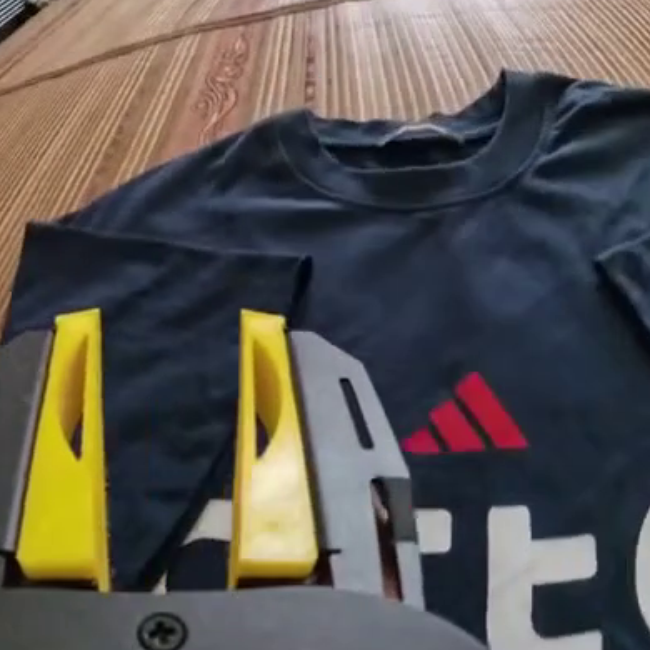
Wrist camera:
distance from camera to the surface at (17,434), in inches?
Approximately 2.6 inches.
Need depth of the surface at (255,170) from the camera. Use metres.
Depth: 0.352 metres.
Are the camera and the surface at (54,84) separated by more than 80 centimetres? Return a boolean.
False
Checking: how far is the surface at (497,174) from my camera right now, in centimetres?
The surface at (497,174) sits about 31.3 centimetres away.
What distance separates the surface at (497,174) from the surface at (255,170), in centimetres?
They're about 17.9 centimetres apart.
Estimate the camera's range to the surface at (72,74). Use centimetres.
The surface at (72,74) sits about 58.3 centimetres away.
